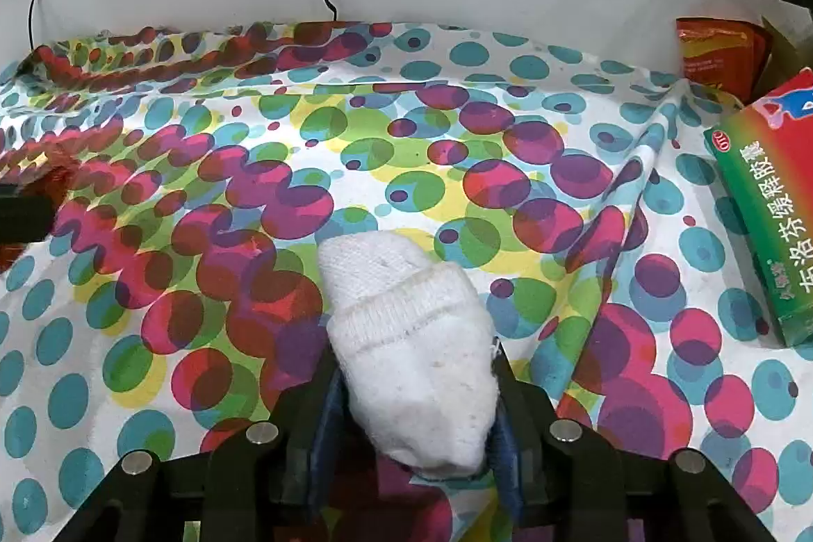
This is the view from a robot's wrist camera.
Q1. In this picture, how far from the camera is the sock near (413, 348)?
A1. About 94 mm

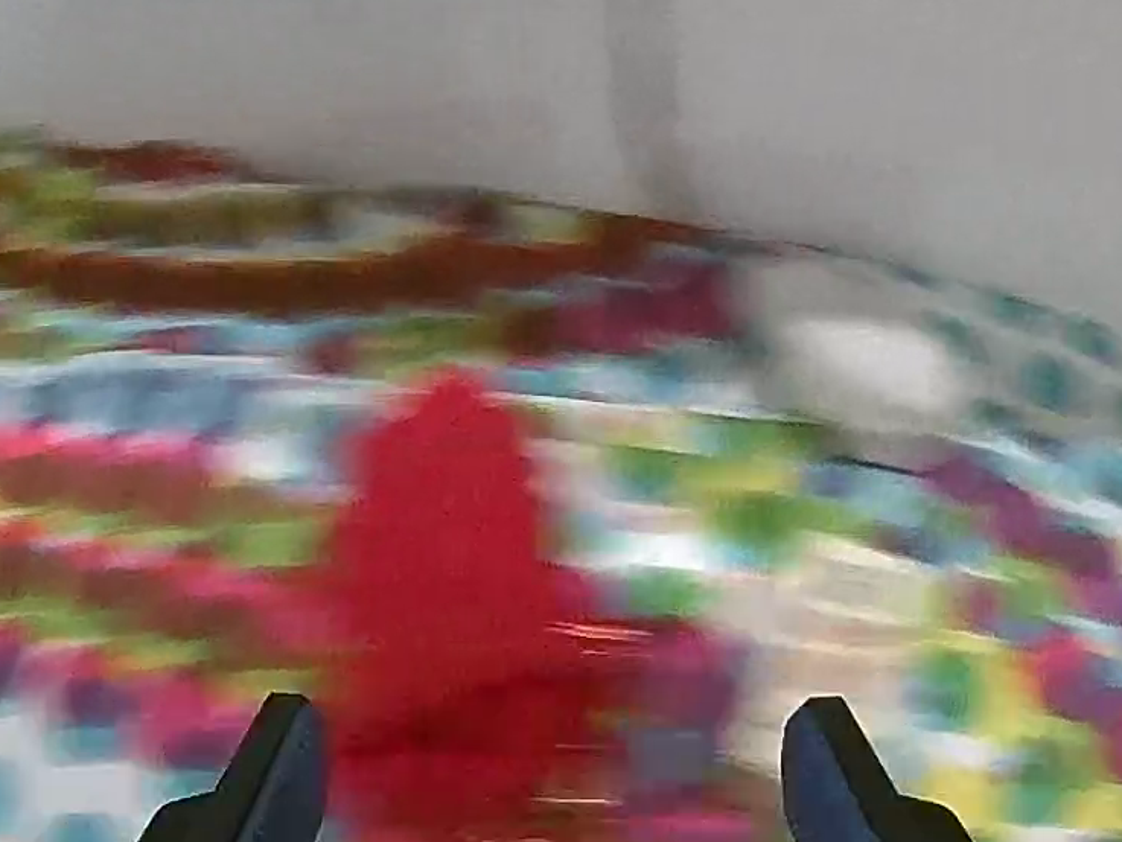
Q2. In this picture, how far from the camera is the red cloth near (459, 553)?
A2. About 184 mm

